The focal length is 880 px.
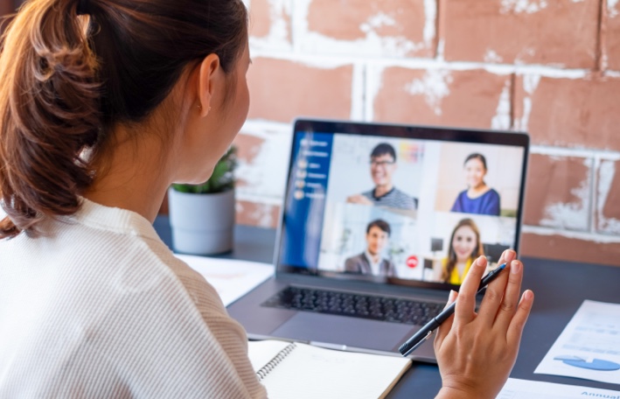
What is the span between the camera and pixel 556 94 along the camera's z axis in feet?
4.83

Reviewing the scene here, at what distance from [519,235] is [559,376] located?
33 cm

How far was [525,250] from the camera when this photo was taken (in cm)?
156

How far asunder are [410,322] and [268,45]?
0.69 metres

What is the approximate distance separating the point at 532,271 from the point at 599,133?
0.26m

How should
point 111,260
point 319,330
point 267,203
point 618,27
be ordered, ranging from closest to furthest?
point 111,260, point 319,330, point 618,27, point 267,203

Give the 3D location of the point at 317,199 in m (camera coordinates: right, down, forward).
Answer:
(0.01, 0.00, 1.39)

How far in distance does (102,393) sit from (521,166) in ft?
2.55

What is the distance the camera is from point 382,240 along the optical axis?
1354mm

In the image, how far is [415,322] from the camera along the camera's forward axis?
1199mm

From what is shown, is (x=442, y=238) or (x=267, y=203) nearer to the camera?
(x=442, y=238)

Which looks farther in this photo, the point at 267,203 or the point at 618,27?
the point at 267,203

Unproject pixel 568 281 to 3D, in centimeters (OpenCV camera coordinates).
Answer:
(41, 13, 137)

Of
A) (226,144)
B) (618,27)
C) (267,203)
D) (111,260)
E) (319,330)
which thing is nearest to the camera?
(111,260)

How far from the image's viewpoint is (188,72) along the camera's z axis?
2.84ft

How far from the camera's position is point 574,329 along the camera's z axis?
1.17m

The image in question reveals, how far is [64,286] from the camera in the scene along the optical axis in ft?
2.51

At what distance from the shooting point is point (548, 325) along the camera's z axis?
1190 mm

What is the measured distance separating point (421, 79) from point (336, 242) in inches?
14.7

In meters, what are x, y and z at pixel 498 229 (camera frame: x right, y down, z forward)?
(0.28, 0.05, 1.31)

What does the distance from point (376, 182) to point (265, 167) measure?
0.39m

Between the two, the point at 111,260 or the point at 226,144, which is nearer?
the point at 111,260

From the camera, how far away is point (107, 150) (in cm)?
84
